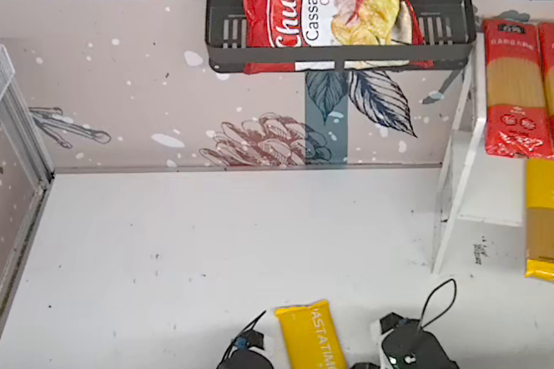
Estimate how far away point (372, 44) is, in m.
0.900
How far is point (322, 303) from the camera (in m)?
1.024
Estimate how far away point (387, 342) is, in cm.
76.3
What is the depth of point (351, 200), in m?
1.189
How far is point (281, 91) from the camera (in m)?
1.150
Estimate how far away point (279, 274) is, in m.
1.076
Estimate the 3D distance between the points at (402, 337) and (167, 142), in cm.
68.9
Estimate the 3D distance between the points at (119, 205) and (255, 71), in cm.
45.5
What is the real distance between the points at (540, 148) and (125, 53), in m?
0.722
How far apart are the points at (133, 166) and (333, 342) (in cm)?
59.6
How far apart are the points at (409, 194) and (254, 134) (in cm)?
34.0
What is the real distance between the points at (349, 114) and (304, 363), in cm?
51.2
